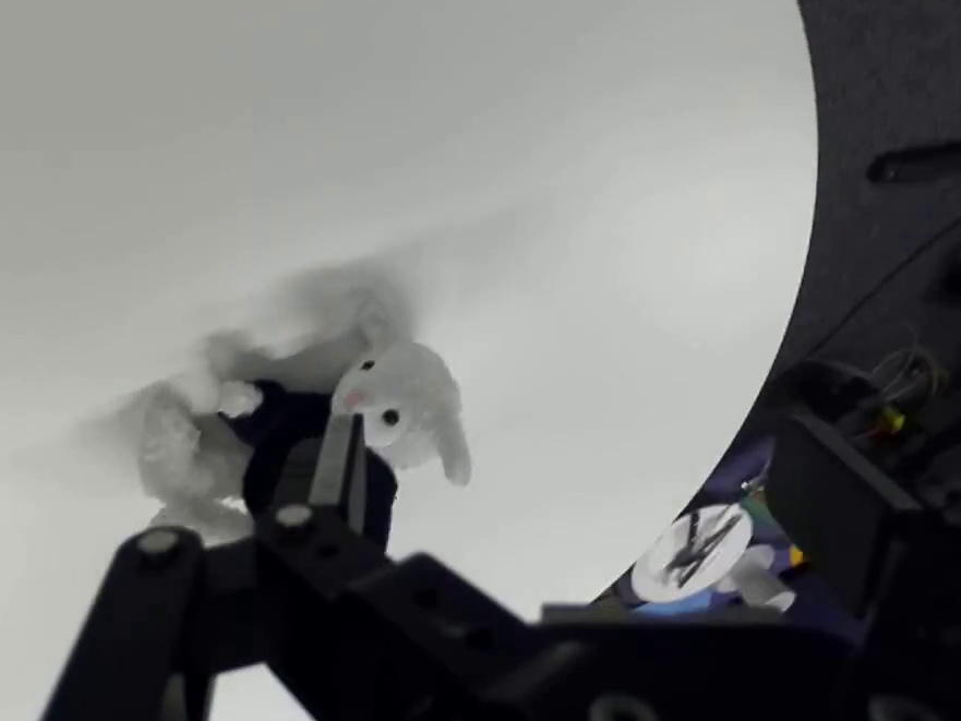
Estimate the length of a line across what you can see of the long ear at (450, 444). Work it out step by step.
Physical size ≈ 5.8 cm
Endpoints: (442, 415), (463, 485)
Size in the image = √((463 - 442)² + (485 - 415)²) = 73 px
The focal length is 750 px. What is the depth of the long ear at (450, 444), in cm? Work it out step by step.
Distance = focal length × physical size / size in the image = 750 × 5.8 / 73 = 59.6 cm
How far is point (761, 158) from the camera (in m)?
0.688
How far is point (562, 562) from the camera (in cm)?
96.0
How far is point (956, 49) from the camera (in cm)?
153.6
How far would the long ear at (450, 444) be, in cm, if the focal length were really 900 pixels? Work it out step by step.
Distance = focal length × physical size / size in the image = 900 × 5.8 / 73 = 71.5 cm
